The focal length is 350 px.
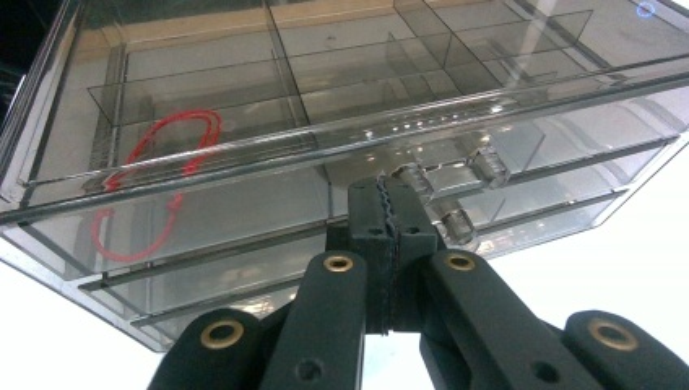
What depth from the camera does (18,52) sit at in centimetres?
103.9

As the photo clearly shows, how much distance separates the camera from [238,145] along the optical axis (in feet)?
0.30

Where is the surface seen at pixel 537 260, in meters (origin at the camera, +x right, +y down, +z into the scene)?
(0.101, 0.034, 0.185)

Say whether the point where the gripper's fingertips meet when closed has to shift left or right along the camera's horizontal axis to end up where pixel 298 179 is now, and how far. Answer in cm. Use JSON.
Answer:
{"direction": "left", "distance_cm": 2.3}

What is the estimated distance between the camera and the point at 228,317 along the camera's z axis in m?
0.06

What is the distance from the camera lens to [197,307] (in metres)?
0.13

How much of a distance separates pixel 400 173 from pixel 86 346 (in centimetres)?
16.9

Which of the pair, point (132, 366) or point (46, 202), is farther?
point (132, 366)

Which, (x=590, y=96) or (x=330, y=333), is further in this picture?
(x=590, y=96)

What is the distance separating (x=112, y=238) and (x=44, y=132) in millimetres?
36

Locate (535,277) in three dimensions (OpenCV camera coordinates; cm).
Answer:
(9.8, 4.2, 18.0)

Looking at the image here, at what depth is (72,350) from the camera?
6.30 inches

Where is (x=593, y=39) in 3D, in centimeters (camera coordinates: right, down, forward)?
(11.3, -7.1, 15.9)

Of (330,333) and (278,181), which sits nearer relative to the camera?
(330,333)

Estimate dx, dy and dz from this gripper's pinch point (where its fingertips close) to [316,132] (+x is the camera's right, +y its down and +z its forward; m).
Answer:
(-0.017, -0.025, -0.017)

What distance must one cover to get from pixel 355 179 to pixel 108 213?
0.202ft

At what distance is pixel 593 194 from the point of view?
163mm

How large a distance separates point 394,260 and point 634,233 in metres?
0.19

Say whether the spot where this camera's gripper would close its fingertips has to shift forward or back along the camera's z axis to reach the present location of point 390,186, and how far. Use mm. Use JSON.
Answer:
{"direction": "back", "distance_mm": 23}

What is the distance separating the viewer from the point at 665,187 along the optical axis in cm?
21.6

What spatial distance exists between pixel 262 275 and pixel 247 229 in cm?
2.9

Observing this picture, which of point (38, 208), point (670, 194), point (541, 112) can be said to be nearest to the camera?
point (38, 208)

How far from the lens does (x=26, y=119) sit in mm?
97

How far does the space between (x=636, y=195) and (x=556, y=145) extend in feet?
0.45

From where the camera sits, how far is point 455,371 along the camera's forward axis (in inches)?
2.62

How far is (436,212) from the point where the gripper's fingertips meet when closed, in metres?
0.02

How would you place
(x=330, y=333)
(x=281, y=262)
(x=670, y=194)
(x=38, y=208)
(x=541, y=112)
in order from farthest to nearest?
1. (x=670, y=194)
2. (x=281, y=262)
3. (x=541, y=112)
4. (x=38, y=208)
5. (x=330, y=333)
